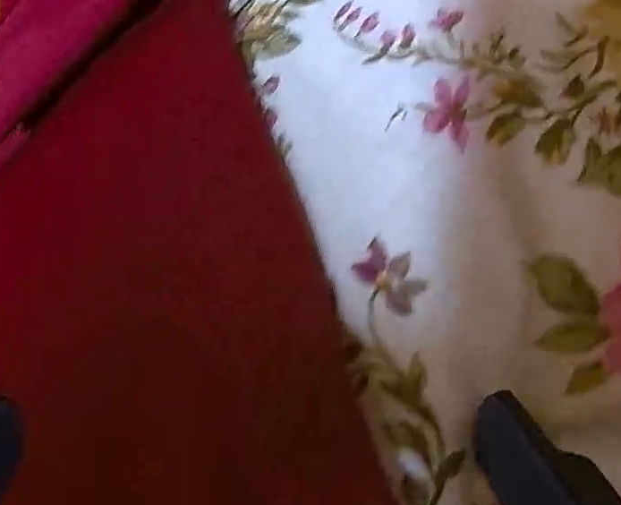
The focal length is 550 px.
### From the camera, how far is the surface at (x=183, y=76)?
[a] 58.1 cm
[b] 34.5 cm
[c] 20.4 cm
[c]

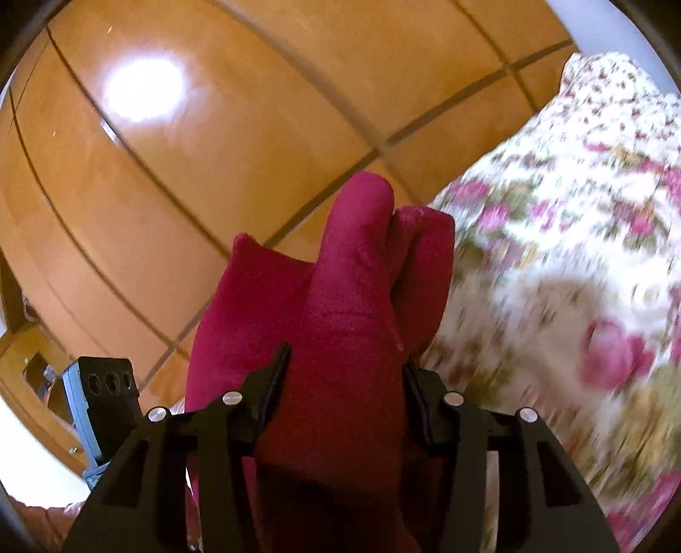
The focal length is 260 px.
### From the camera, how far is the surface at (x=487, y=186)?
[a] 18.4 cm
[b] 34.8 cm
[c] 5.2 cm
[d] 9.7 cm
[b]

